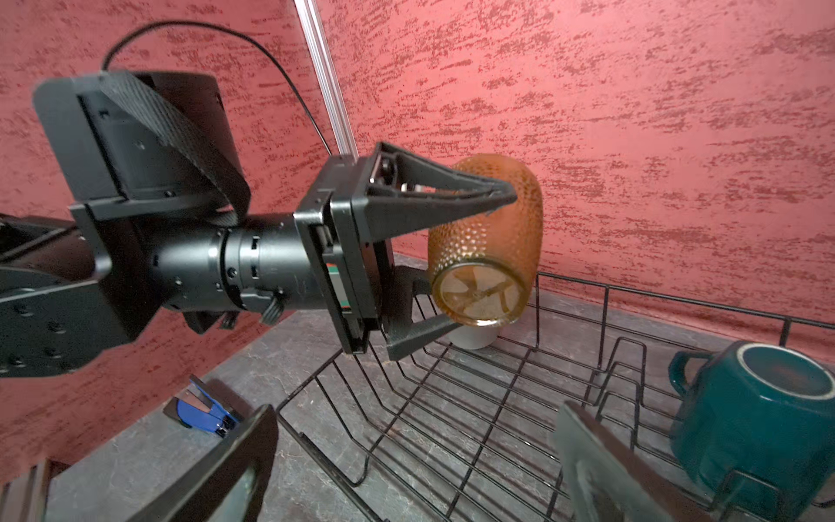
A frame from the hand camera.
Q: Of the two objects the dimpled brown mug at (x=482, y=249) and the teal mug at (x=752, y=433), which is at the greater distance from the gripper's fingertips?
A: The teal mug.
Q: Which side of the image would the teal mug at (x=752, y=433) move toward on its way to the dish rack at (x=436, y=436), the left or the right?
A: Left.
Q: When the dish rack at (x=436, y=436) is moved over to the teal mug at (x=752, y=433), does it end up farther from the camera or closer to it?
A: Closer.
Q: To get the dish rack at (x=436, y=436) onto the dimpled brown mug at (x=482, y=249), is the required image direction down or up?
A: Up.
